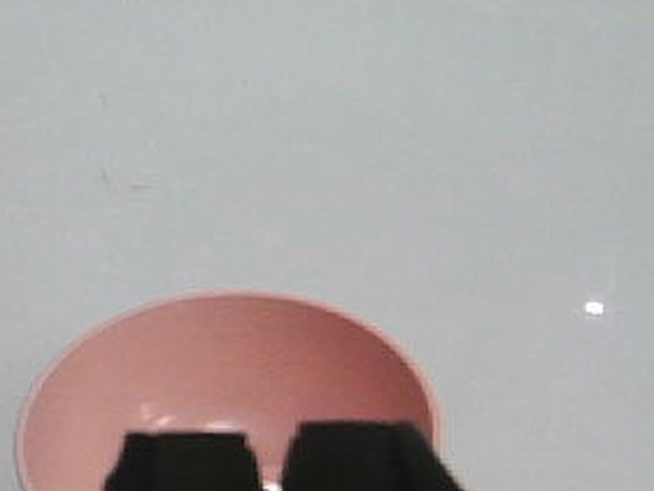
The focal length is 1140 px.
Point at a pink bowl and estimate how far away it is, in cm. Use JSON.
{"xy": [254, 366], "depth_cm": 42.4}
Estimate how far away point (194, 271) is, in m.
0.538
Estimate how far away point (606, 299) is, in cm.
51.4
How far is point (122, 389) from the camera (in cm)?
41.1
